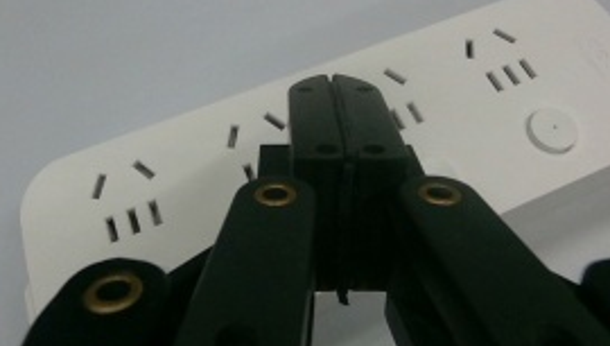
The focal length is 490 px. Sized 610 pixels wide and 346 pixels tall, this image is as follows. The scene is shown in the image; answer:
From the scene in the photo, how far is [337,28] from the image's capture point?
0.681 ft

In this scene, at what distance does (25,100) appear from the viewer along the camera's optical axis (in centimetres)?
19.5

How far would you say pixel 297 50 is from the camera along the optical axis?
203 mm

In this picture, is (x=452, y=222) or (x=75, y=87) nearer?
(x=452, y=222)

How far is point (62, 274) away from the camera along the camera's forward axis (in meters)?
0.14

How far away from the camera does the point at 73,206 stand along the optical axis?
0.14 meters

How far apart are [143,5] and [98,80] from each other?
0.04 m

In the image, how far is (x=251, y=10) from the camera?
0.21 metres

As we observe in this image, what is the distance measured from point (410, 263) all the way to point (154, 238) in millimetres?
89

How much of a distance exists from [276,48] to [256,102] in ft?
0.18

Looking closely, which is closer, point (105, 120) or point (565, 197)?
point (565, 197)

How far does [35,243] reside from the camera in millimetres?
139

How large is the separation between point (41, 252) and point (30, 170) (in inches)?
2.28

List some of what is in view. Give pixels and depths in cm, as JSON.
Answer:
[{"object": "round button", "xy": [550, 130], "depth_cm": 15.1}]

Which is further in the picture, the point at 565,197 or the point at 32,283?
the point at 565,197

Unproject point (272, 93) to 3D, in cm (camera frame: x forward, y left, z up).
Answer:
(15.9, 1.1, 2.6)

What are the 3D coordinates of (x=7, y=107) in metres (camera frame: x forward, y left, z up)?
(0.194, 0.120, 0.026)

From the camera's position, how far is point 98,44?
20.6 centimetres
